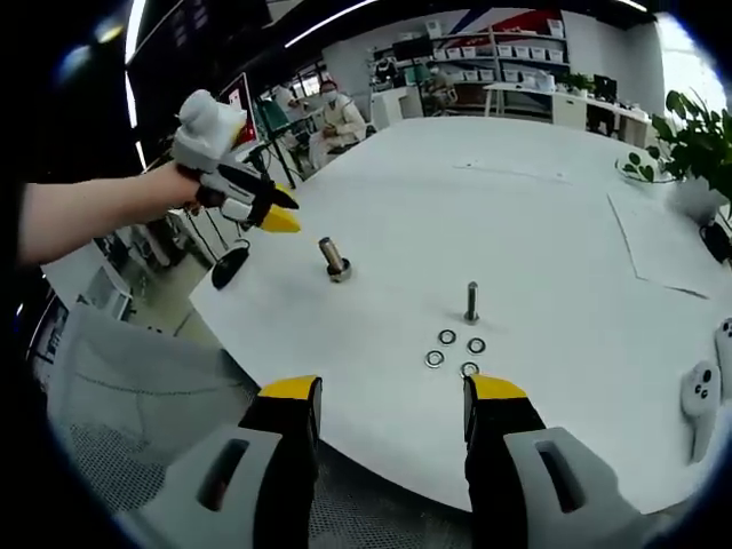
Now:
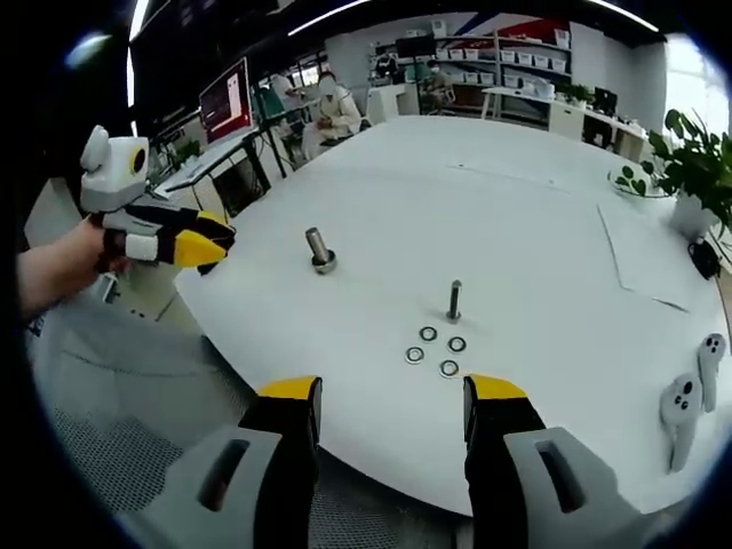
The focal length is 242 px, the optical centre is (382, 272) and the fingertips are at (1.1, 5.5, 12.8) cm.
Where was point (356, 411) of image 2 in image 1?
[374, 417]
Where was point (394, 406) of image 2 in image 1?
[413, 411]
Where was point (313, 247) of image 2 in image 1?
[328, 256]
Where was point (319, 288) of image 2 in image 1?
[334, 298]
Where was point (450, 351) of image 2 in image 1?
[469, 353]
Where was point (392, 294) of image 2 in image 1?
[409, 299]
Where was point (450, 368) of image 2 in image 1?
[470, 370]
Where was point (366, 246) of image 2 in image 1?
[380, 253]
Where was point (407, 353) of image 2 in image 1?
[427, 358]
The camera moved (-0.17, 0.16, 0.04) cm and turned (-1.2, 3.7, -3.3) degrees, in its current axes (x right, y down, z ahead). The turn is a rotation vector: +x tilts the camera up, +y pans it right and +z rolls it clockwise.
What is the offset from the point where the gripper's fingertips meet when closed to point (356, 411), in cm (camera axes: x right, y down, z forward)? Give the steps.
In image 1: (374, 417)
Lens distortion: too large to triangulate
Depth ~ 20.7 cm
Right of the camera ~ -2.6 cm
Down from the camera ~ 13.5 cm
Offset = (right, down, depth) - fingertips = (-2.6, 13.5, 20.7) - (1.1, 5.5, 12.8) = (-3.7, 8.0, 7.9) cm
Would the fingertips close on that exact spot? no
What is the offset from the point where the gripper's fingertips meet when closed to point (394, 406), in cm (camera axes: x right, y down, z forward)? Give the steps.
In image 1: (413, 411)
Lens distortion: too large to triangulate
Depth ~ 20.5 cm
Right of the camera ~ 1.1 cm
Down from the camera ~ 12.8 cm
Offset = (right, down, depth) - fingertips = (1.1, 12.8, 20.5) - (1.1, 5.5, 12.8) = (0.0, 7.3, 7.7) cm
Would the fingertips close on that exact spot? no
